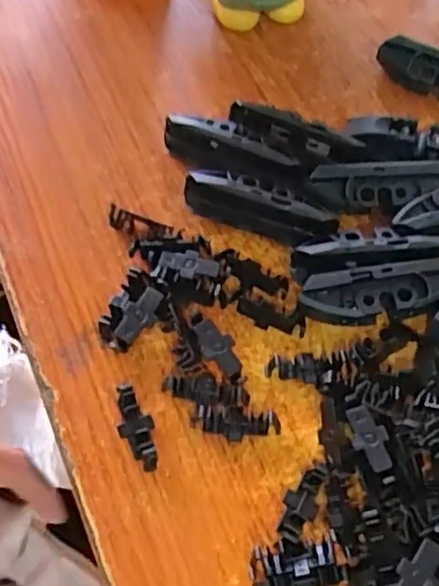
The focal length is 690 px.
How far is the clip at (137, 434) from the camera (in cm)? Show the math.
Edges: (132, 386), (143, 470)
Actual size ≈ 3.4 cm
Apparent size = √((143 − 132)² + (470 − 386)²) = 85 px
Depth = focal length × actual size / apparent size = 690 × 3.4 / 85 = 27.6 cm
